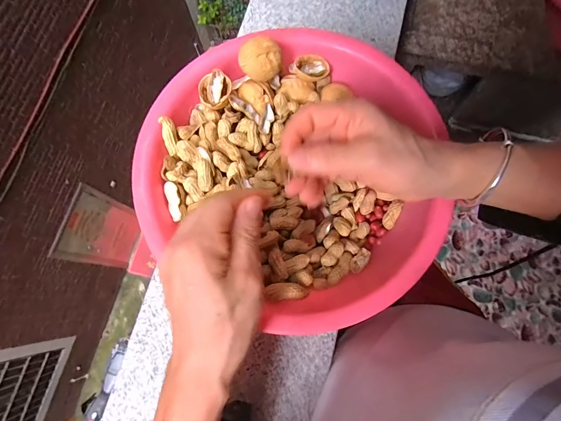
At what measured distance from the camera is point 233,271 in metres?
0.181

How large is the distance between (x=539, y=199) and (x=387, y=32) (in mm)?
279

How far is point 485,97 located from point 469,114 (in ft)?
0.194

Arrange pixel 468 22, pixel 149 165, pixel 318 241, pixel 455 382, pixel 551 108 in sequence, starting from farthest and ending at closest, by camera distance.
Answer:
1. pixel 551 108
2. pixel 468 22
3. pixel 318 241
4. pixel 149 165
5. pixel 455 382

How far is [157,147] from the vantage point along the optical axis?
0.287m

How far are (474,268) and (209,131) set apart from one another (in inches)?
53.09

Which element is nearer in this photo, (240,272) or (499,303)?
(240,272)

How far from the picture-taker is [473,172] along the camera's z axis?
0.212 meters

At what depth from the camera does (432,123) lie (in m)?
0.275

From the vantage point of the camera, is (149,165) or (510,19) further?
(510,19)

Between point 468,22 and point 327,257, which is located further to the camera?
point 468,22

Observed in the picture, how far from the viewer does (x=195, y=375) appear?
0.588ft

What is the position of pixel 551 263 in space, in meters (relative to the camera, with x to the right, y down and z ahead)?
(1.081, 0.212, 1.238)

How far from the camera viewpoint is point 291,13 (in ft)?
1.340

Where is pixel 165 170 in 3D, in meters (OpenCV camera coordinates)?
(-0.102, -0.035, 0.287)

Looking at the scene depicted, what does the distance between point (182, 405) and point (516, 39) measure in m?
0.822

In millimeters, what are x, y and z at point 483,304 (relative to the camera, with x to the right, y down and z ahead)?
(803, 374, 1235)

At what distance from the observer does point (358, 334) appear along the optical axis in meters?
0.321

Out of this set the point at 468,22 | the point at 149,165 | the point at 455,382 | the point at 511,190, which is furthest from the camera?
the point at 468,22

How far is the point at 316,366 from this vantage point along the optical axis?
1.004 feet

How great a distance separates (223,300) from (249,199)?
64 mm

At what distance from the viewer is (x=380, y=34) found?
39.4cm
